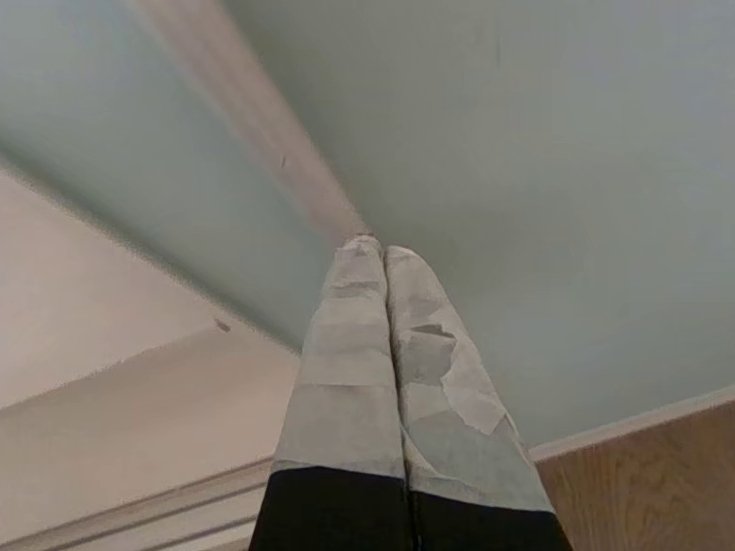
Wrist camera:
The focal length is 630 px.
[request] Compute the depth of the spot at (213, 537) in camera coordinates. A rough figure will do.
[reply] 856 millimetres.
[request] How far away does the spot at (200, 416) sit from the point where this was shot? A rough figure will do.
[reply] 922 millimetres.
[request] What is the depth value of the spot at (216, 419)? A rough figure will do.
[reply] 913 millimetres.
[request] Next: depth of the spot at (607, 493) minus depth of the spot at (149, 317). A rough figure will do.
[reply] 377 millimetres.
[request] Give me the range from the camera to the spot at (44, 536). A rough figure will do.
[reply] 912 millimetres.
